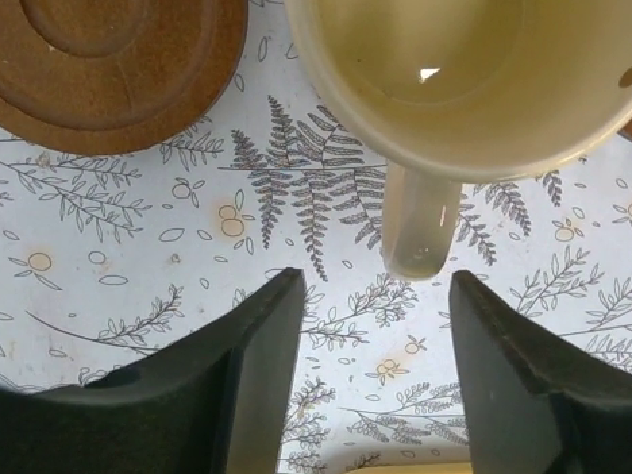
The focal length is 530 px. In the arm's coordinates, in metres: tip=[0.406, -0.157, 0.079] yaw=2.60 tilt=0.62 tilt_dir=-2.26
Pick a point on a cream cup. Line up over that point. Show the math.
Cream cup: at (493, 19)
Going straight down, the gripper lands at: (359, 217)
Offset right in the image ≈ 0.047 m
Offset up in the image ≈ 0.076 m
Image right, in the arm's axes = (cos(yaw), sin(yaw)) = (cos(2.60), sin(2.60)) = (-0.857, 0.516)
Image up, in the arm's axes = (-sin(yaw), cos(yaw)) = (-0.516, -0.857)
Move = offset right × image right + offset up × image up = 0.047 × (-0.857, 0.516) + 0.076 × (-0.516, -0.857) = (-0.079, -0.041) m
Goal = tip + move = (0.406, -0.157) + (-0.079, -0.041) = (0.327, -0.198) m
Distance to move = √((-0.079)² + (-0.041)²) = 0.089 m
Already lined up (within 0.02 m)? 0.089 ≥ 0.02, so no
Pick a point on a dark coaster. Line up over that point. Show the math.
Dark coaster: at (88, 6)
Going straight down, the gripper lands at: (359, 217)
Offset right in the image ≈ -0.094 m
Offset up in the image ≈ 0.079 m
Image right, in the arm's axes = (cos(yaw), sin(yaw)) = (cos(2.60), sin(2.60)) = (-0.857, 0.516)
Image up, in the arm's axes = (-sin(yaw), cos(yaw)) = (-0.516, -0.857)
Move = offset right × image right + offset up × image up = -0.094 × (-0.857, 0.516) + 0.079 × (-0.516, -0.857) = (0.040, -0.116) m
Goal = tip + move = (0.406, -0.157) + (0.040, -0.116) = (0.446, -0.273) m
Distance to move = √(0.040² + (-0.116)²) = 0.123 m
Already lined up (within 0.02 m)? 0.123 ≥ 0.02, so no
